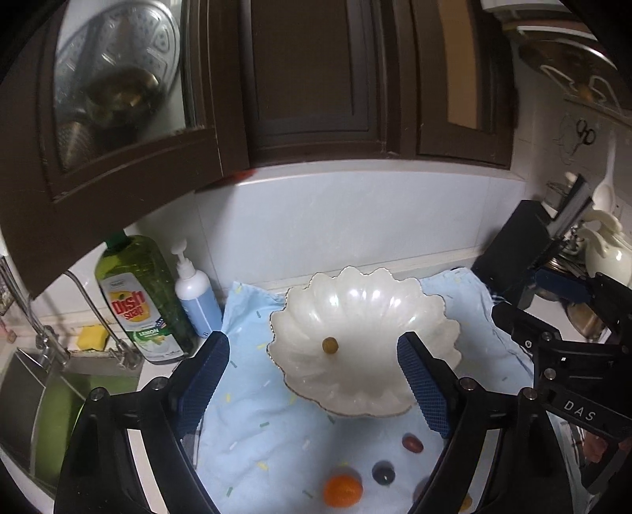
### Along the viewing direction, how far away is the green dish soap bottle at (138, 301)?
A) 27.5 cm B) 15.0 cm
A

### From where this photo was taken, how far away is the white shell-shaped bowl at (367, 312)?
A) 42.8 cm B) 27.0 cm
A

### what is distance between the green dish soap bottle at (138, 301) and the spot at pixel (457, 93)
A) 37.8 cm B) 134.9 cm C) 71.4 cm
C

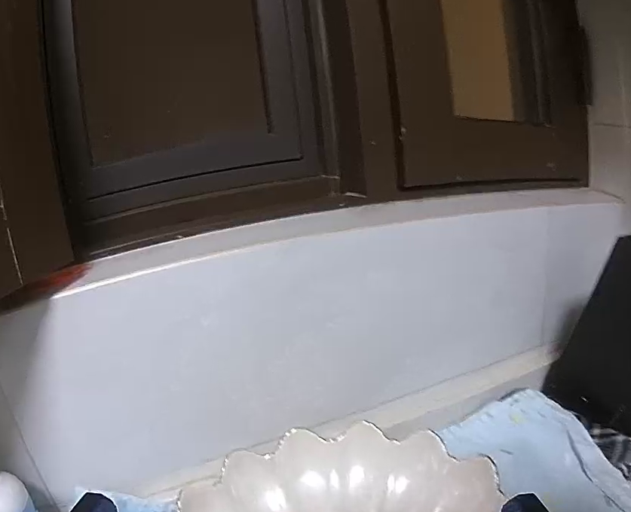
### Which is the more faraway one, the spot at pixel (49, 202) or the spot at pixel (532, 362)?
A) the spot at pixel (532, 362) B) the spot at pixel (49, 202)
A

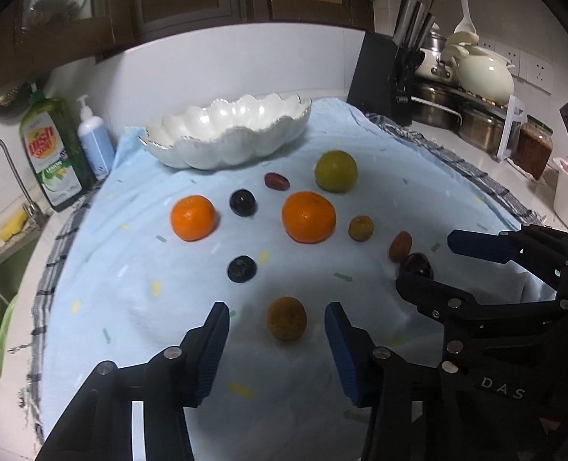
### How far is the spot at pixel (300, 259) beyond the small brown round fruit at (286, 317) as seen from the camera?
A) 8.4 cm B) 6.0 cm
B

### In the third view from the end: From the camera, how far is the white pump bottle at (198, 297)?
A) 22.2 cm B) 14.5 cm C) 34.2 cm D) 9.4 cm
C

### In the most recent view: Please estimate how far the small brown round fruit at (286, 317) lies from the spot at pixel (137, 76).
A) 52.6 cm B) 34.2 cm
A

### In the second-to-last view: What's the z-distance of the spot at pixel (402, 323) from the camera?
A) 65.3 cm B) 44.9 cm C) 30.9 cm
B

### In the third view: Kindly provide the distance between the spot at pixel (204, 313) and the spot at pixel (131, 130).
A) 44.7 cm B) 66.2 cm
A

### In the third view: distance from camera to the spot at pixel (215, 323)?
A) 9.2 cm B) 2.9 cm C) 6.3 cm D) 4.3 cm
A

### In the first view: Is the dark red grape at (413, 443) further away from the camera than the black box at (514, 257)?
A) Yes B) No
B

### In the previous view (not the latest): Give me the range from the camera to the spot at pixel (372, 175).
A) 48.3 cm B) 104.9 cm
A

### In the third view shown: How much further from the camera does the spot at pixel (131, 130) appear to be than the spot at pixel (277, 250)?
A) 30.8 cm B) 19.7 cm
B

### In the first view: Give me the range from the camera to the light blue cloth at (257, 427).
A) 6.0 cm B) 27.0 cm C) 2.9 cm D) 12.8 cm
B

